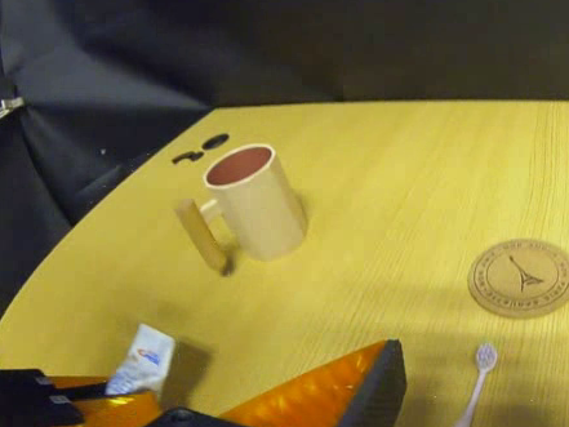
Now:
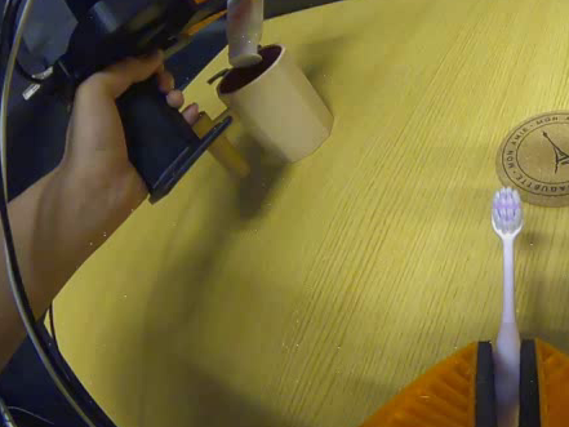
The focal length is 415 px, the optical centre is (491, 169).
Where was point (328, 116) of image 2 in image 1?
[303, 220]
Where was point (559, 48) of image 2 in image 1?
[521, 177]
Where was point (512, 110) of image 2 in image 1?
[480, 234]
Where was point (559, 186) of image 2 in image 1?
[525, 302]
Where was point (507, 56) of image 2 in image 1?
[474, 181]
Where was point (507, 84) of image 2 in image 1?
[475, 209]
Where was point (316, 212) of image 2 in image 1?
[294, 311]
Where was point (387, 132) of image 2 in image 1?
[363, 243]
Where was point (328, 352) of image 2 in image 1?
out of view
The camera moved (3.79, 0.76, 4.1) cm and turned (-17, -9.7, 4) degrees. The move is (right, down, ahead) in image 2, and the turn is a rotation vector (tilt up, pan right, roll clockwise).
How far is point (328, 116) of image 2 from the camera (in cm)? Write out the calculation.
Same point in image 1: (303, 220)
Lens distortion: too large to triangulate
Depth ≈ 37.6 cm
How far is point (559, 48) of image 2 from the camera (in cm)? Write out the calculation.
Same point in image 1: (521, 177)
Lens distortion: too large to triangulate
Depth ≈ 38.1 cm
